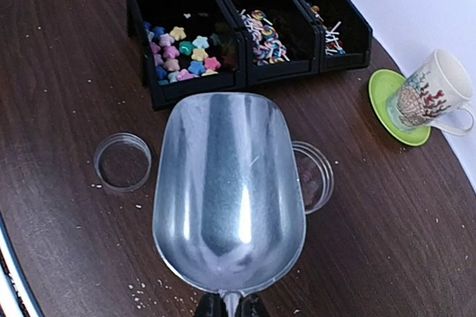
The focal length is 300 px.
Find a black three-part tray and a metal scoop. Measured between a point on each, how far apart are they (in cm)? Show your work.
Black three-part tray: at (203, 3), depth ≈ 40.6 cm
Metal scoop: at (229, 214), depth ≈ 12.2 cm
Gap across the image ≈ 23.8 cm
Depth gap = 40.6 − 12.2 = 28.4 cm
Straight-line distance = √(gap across the image² + depth gap²) = √(23.8² + 28.4²) = 37.1 cm
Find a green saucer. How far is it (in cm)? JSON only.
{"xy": [386, 81], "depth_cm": 48.6}
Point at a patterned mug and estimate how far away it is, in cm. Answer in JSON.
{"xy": [437, 90], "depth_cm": 35.2}
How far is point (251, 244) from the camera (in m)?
0.115
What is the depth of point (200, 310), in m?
0.078
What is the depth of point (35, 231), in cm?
27.3
